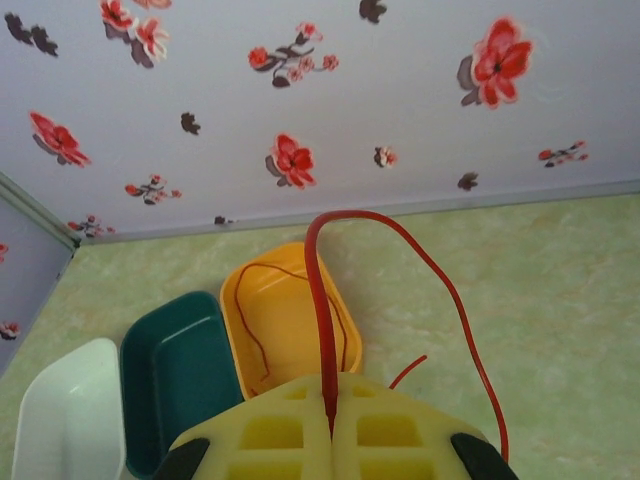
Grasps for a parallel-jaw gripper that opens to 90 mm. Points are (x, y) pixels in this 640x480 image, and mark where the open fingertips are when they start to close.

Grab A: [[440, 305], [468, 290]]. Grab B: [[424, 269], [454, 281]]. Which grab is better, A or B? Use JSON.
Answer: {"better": "A", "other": "finger_hits_object"}

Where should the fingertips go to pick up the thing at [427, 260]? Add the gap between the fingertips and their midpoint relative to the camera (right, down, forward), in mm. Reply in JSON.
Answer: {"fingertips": [[439, 294], [461, 284]], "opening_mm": 34, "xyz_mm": [183, 70, 557]}

